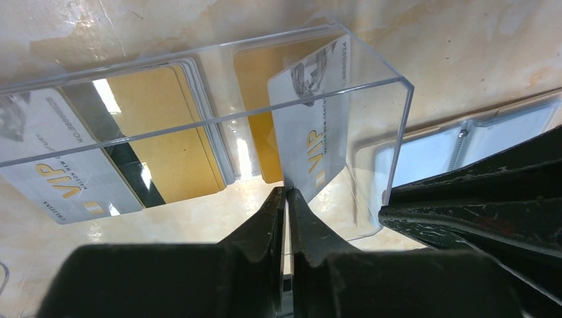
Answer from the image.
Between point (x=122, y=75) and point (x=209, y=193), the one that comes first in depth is point (x=122, y=75).
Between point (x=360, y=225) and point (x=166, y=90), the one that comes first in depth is point (x=166, y=90).
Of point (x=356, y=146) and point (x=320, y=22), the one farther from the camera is point (x=356, y=146).
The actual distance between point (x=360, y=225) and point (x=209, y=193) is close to 15 cm.
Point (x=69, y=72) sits 13 cm from the camera.
